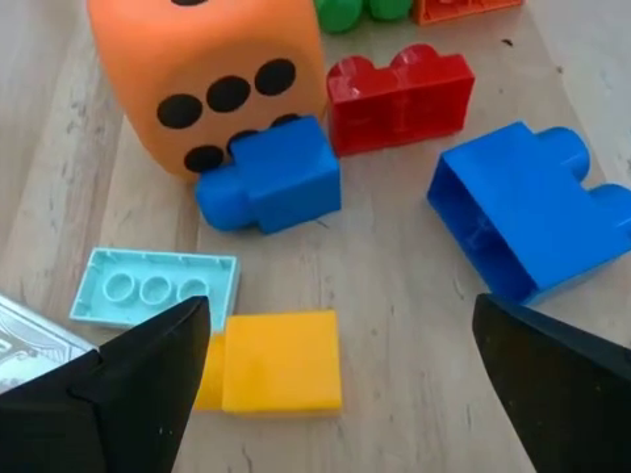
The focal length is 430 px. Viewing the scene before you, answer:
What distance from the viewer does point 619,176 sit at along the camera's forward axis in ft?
0.641

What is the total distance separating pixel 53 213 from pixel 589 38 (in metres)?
0.298

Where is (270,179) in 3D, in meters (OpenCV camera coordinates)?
(-0.018, -0.023, 0.169)

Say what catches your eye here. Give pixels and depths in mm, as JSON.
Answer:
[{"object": "orange die", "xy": [205, 72], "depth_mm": 147}, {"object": "small blue block", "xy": [270, 178], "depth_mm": 169}, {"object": "larger blue block", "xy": [534, 225], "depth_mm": 152}, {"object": "small yellow block", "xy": [276, 364], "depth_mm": 136}, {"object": "red block", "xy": [398, 91], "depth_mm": 184}, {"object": "pale teal plate", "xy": [154, 288], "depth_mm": 170}]

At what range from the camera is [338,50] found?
0.244m

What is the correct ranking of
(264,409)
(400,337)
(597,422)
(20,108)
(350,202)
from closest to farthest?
(597,422)
(264,409)
(400,337)
(350,202)
(20,108)

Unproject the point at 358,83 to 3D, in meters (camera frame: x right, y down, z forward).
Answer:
(0.018, -0.067, 0.187)

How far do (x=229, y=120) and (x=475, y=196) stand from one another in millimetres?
98

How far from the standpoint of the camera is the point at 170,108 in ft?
0.500

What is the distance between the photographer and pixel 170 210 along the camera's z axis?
0.202 m

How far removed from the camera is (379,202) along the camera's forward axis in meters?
0.197

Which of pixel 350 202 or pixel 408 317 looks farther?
pixel 350 202

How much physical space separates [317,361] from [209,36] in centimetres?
11.3

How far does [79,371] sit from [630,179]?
22.5 centimetres

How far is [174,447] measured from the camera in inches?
3.28

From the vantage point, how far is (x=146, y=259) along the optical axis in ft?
0.577

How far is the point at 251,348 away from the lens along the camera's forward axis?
0.454 ft

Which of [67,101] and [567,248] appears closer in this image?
[567,248]
